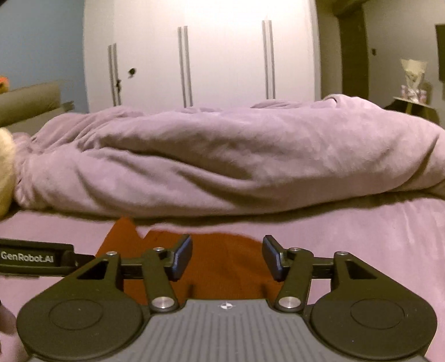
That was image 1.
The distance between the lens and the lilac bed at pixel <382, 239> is 0.241 metres.
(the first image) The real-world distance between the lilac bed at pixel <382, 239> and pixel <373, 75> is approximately 3.176 metres.
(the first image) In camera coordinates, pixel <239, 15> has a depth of 1.598 metres.
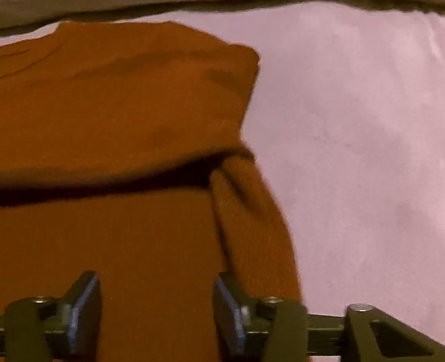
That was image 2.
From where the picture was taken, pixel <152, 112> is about 0.237 metres away.
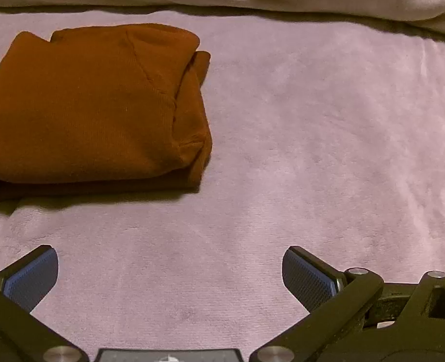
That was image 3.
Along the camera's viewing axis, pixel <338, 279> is 0.101 metres out.
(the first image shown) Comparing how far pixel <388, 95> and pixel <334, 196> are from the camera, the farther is pixel <388, 95>.
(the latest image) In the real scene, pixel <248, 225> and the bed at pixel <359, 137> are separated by 0.171 metres, point to point.
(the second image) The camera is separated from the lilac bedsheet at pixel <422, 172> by 0.236 metres.
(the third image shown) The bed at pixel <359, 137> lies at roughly 0.377 metres from the camera.
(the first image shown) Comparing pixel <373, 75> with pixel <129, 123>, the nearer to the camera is pixel <129, 123>.
